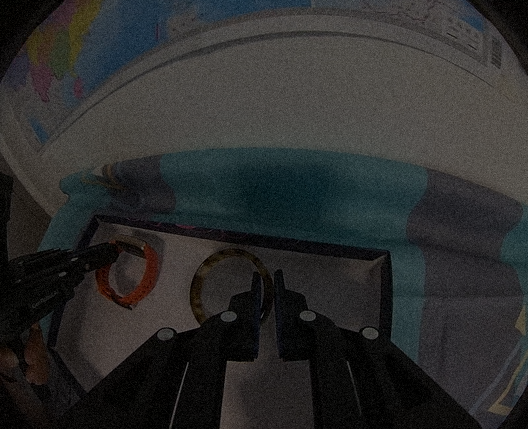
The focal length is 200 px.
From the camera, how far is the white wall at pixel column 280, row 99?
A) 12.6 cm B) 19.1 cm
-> A
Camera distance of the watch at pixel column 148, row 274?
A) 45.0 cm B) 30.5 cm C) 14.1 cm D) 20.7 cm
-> C
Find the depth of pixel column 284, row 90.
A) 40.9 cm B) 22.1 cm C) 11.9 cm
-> C
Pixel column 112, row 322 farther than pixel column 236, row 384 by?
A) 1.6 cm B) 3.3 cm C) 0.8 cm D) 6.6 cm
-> B
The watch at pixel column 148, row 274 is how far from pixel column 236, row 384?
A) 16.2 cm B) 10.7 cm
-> B
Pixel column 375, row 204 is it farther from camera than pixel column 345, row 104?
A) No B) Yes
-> B
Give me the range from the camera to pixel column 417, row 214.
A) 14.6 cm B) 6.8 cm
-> A
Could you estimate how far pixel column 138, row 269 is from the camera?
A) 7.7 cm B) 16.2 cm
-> B
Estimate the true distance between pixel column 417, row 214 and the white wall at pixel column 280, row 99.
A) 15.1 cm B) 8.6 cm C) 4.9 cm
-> A
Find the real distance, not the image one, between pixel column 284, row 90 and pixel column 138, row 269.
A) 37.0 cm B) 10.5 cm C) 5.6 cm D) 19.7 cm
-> D
